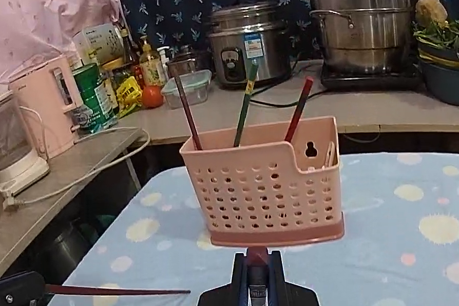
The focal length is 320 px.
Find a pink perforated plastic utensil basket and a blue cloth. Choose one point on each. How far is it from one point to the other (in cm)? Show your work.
Pink perforated plastic utensil basket: pixel (257, 193), depth ~ 38.2 cm
Blue cloth: pixel (169, 1), depth ~ 110.8 cm
Gap across the image ~ 84.4 cm
Depth gap = 110.8 - 38.2 = 72.6 cm
Total distance = sqrt(gap across the image**2 + depth gap**2) = sqrt(84.4**2 + 72.6**2) = 111.3 cm
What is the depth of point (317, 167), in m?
0.417
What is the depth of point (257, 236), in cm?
41.9
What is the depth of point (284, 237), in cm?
41.2
